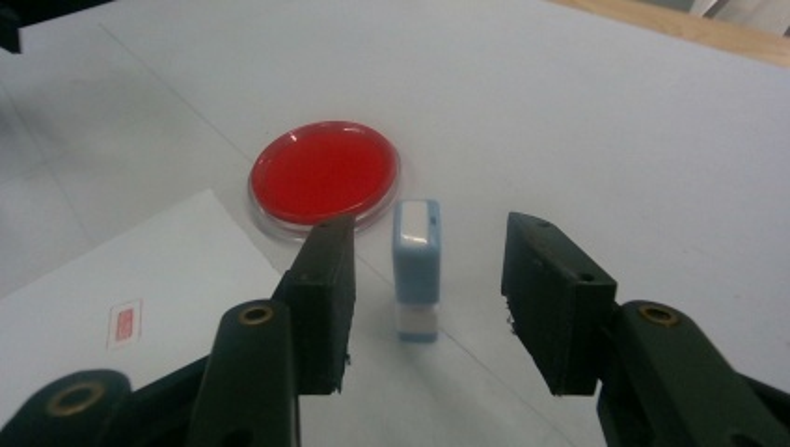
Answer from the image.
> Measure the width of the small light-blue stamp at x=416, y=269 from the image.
1.4 cm.
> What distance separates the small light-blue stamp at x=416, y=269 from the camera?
12.5 cm.
